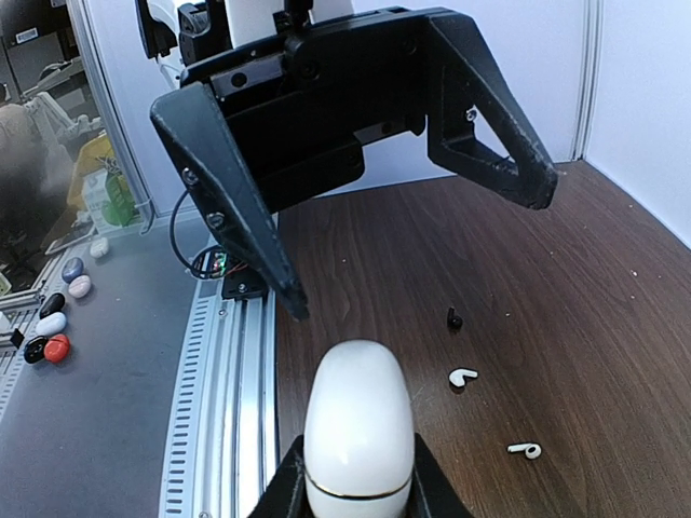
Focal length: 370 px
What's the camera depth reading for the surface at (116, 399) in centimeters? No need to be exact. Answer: 38 centimeters
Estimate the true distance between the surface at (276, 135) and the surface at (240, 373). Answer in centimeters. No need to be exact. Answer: 34 centimeters
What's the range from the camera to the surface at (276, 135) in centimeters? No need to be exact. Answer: 13 centimeters
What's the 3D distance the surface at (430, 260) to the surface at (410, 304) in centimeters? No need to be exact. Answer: 9 centimeters
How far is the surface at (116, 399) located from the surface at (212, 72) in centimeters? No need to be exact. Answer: 44 centimeters
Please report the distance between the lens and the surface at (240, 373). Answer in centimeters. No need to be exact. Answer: 40 centimeters
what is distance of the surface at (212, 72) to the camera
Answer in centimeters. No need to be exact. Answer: 12 centimeters
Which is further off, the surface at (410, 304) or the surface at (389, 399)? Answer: the surface at (410, 304)
